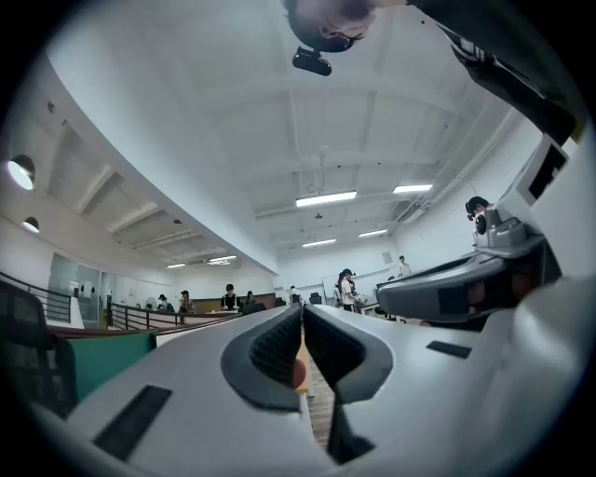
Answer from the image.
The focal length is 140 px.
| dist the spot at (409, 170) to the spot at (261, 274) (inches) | 251.8 |
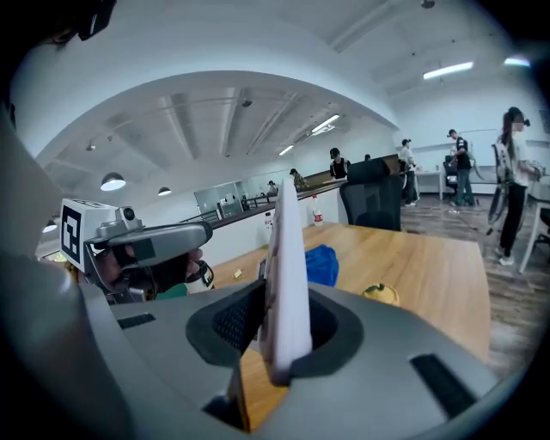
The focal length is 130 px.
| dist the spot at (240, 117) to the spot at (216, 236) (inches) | 159.5 |
